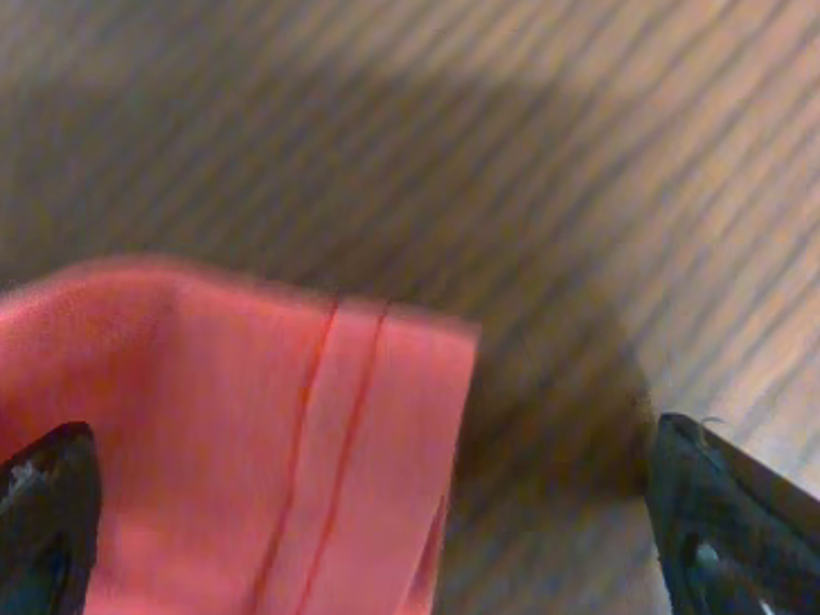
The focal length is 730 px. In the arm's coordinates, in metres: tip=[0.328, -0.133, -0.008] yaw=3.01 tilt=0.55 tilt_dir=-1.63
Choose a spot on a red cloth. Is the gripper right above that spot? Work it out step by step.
Red cloth: at (266, 397)
Going straight down, the gripper lands at: (366, 478)
Gap right in the picture ≈ -0.012 m
Gap up in the picture ≈ 0.010 m
Picture right, in the arm's axes = (cos(yaw), sin(yaw)) = (cos(3.01), sin(3.01)) = (-0.991, 0.131)
Picture up, in the arm's axes = (-sin(yaw), cos(yaw)) = (-0.131, -0.991)
Move = gap right · picture right + gap up · picture up = -0.012 · (-0.991, 0.131) + 0.010 · (-0.131, -0.991) = (0.011, -0.011) m
Target = tip + move = (0.328, -0.133) + (0.011, -0.011) = (0.339, -0.144) m
Distance to move = √(0.011² + (-0.011)²) = 0.016 m
Lined up (within 0.02 m)? 0.016 < 0.02, so yes
